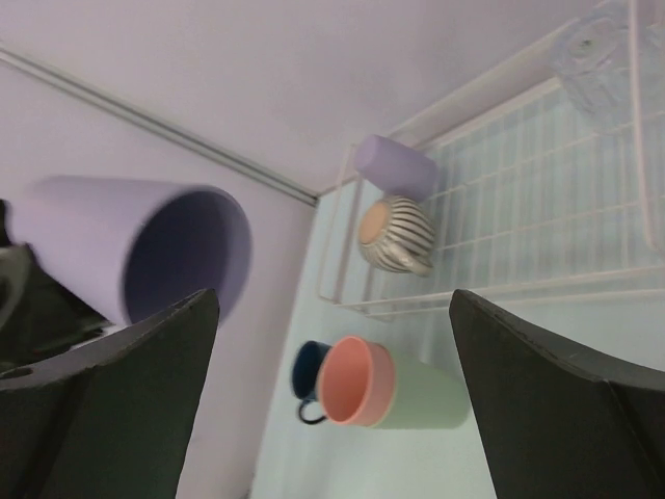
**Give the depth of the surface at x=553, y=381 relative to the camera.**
From the lens, the surface at x=553, y=381 is about 8.0 centimetres away.

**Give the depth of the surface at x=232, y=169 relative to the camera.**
From the lens, the surface at x=232, y=169 is about 95.2 centimetres away.

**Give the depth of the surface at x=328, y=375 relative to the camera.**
From the lens, the surface at x=328, y=375 is about 44.1 centimetres away.

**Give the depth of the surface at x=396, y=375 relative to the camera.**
From the lens, the surface at x=396, y=375 is about 39.0 centimetres away.

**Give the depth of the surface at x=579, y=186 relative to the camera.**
From the lens, the surface at x=579, y=186 is about 43.6 centimetres away.

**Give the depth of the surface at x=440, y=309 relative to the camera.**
From the lens, the surface at x=440, y=309 is about 54.1 centimetres away.

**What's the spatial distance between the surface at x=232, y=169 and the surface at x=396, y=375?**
The surface at x=232, y=169 and the surface at x=396, y=375 sit about 71.0 centimetres from each other.

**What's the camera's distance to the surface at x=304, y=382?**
The surface at x=304, y=382 lies at roughly 64.6 centimetres from the camera.

